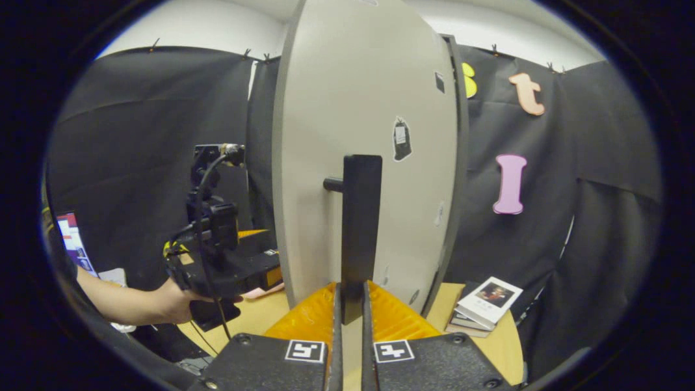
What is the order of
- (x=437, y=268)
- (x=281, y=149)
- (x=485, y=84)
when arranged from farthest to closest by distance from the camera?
(x=485, y=84)
(x=437, y=268)
(x=281, y=149)

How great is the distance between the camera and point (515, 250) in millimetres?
759

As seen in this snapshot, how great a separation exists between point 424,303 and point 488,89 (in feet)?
3.63

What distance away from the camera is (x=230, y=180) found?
110.2 centimetres

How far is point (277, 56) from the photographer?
104.7 cm

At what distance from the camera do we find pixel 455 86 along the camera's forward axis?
13.59 inches

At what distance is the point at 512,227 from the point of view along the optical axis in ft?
2.51

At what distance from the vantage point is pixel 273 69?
1063 mm

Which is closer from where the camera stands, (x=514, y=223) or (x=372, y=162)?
(x=372, y=162)

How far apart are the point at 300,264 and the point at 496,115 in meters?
1.10

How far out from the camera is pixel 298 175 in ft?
0.40

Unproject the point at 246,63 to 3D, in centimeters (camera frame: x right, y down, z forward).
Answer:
(-66.3, -99.6, 99.8)

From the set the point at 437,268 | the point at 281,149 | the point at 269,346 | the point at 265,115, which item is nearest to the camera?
the point at 269,346

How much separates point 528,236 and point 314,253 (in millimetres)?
1102

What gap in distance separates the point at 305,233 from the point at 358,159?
6.2 cm

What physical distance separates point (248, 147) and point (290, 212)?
4.167ft

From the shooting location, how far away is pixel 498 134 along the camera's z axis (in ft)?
2.51

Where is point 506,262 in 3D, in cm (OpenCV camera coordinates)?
(80.2, 37.3, 78.3)

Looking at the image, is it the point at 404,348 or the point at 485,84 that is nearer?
the point at 404,348

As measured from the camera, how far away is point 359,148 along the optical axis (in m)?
0.16

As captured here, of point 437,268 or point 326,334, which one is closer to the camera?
point 326,334

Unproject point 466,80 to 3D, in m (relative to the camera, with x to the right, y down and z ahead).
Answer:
(0.601, -0.676, 0.789)

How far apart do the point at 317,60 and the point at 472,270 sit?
3.673 feet
